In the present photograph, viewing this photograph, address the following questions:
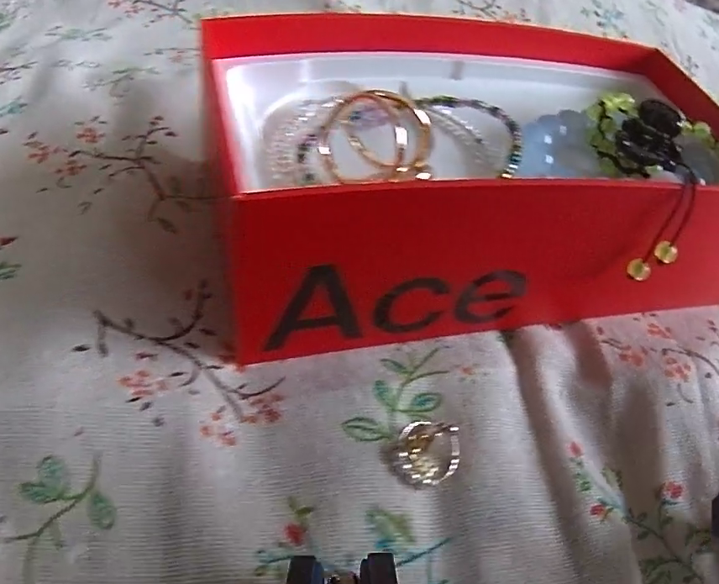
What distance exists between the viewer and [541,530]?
0.137m

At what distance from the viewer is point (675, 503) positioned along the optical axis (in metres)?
0.145

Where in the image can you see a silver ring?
[422,460]

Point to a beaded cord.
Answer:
(664,252)

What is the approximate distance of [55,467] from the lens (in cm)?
12.2

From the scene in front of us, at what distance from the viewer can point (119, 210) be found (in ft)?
0.609

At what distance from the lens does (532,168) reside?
0.563ft

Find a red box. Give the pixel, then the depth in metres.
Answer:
[432, 258], 0.149 metres

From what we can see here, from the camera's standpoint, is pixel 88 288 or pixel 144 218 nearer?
pixel 88 288

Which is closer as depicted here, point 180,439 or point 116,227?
point 180,439

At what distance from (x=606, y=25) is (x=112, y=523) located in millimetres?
469

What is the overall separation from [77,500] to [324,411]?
6.4cm

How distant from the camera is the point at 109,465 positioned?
0.417ft

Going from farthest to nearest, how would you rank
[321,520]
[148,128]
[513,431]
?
1. [148,128]
2. [513,431]
3. [321,520]

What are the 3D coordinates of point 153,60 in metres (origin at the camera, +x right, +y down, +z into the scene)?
(-0.098, -0.116, 0.274)

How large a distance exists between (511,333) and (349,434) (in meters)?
0.065

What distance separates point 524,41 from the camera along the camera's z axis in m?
0.210

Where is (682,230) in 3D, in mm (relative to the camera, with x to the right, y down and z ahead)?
(94, -21, 163)

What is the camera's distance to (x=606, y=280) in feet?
0.574

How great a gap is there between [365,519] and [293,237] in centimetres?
6.5
